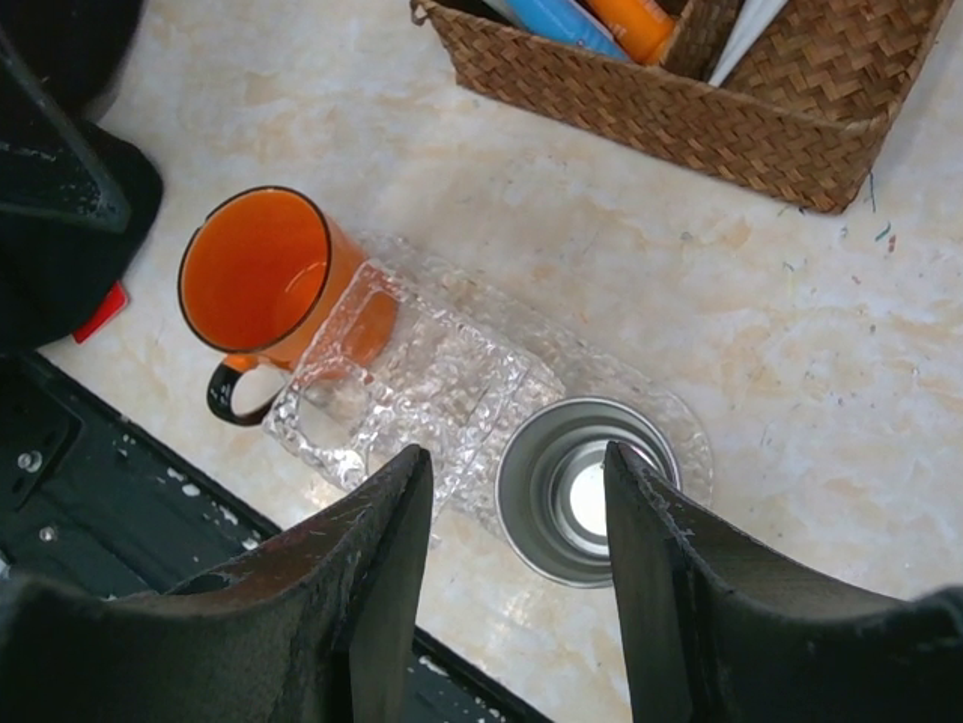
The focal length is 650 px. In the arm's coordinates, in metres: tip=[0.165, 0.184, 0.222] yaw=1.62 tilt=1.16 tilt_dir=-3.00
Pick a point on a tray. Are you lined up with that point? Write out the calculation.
Tray: pixel (452, 384)
Where the gripper would land if it went straight down: (607, 513)
Error right in the picture ≈ -0.061 m
Error up in the picture ≈ 0.053 m
Picture right, in the arm's axes = (cos(yaw), sin(yaw)) = (cos(1.62), sin(1.62)) = (-0.049, 0.999)
Picture up, in the arm's axes = (-sin(yaw), cos(yaw)) = (-0.999, -0.049)
Move = error right × picture right + error up × picture up = -0.061 × (-0.049, 0.999) + 0.053 × (-0.999, -0.049) = (-0.050, -0.064) m
Goal = tip + move = (0.165, 0.184) + (-0.050, -0.064) = (0.115, 0.120) m
Length of the move = √((-0.050)² + (-0.064)²) = 0.081 m
Lined up (within 0.02 m)? 0.081 ≥ 0.02, so no
